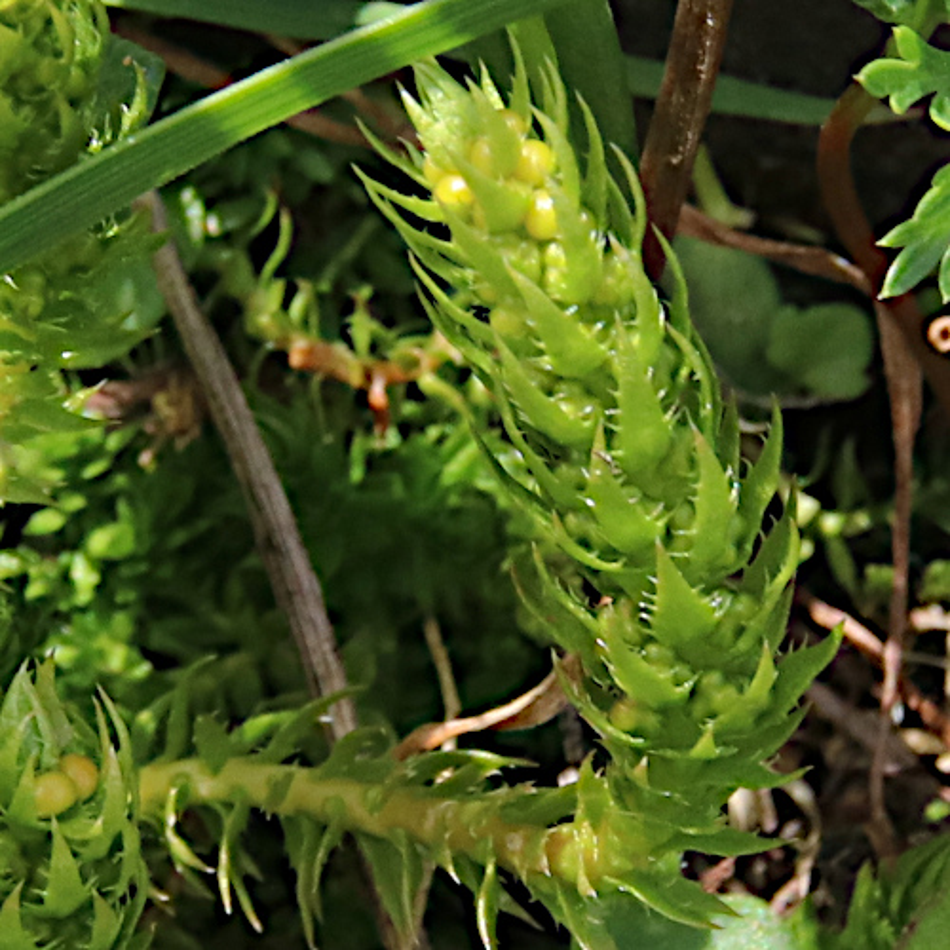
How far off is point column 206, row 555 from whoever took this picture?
Point column 206, row 555 sits about 6.9 centimetres away.
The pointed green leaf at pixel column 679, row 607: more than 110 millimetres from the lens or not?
no
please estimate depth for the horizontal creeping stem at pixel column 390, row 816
Looks like 5.3 centimetres.
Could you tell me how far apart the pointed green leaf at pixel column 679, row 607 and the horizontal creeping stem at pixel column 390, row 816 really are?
The distance is about 1.3 centimetres.
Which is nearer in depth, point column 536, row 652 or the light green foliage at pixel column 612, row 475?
The closer one is the light green foliage at pixel column 612, row 475.
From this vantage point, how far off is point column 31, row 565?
Roughly 6.6 centimetres.
